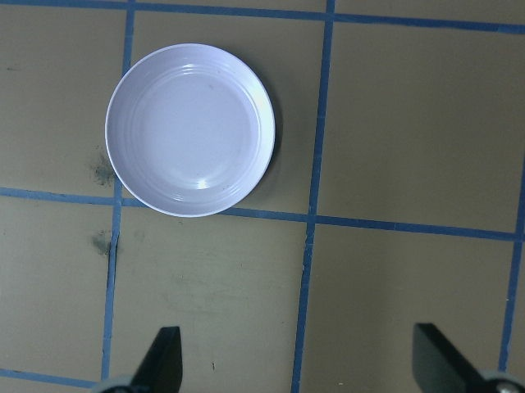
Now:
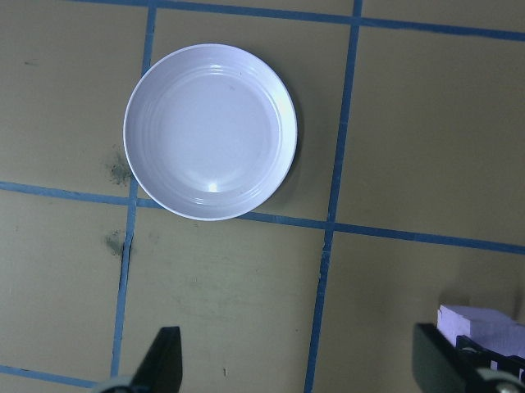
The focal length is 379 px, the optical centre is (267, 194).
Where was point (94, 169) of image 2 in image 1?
[79, 170]
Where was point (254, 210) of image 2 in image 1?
[236, 206]
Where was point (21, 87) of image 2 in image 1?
[5, 92]
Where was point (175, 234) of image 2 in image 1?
[160, 232]
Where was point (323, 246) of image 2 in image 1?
[305, 239]
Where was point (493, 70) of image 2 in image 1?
[465, 61]
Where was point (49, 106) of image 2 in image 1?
[33, 110]
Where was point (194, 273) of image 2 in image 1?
[180, 269]
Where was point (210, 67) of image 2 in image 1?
[189, 67]
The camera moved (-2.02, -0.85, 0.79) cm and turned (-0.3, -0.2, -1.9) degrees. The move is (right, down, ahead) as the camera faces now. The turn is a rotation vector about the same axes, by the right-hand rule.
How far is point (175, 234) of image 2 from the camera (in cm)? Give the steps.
Same point in image 1: (160, 232)
Lens distortion: small
With the camera's turn undone = (160, 232) rotated by (0.3, 0.2, 1.9) degrees = (160, 226)
Disparity in x = 160 − 175 = -15 px
Pixels from centre = 160 − 267 = -107 px
Depth = (focal length × move right − pixels from centre × move ahead) / disparity = (379 × (-2.02) − (-107) × 0.79) / (-15) = (-765.58 − (-84.53)) / (-15) = -681.05 / (-15) = 45.4 cm
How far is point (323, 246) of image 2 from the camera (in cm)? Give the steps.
Same point in image 1: (305, 239)
Lens distortion: small
With the camera's turn undone = (305, 239) rotated by (0.3, 0.2, 1.9) degrees = (305, 238)
Disparity in x = 305 − 323 = -18 px
Pixels from centre = 305 − 267 = 38 px
Depth = (focal length × move right − pixels from centre × move ahead) / disparity = (379 × (-2.02) − 38 × 0.79) / (-18) = (-765.58 − 30.02) / (-18) = -795.6 / (-18) = 44.2 cm
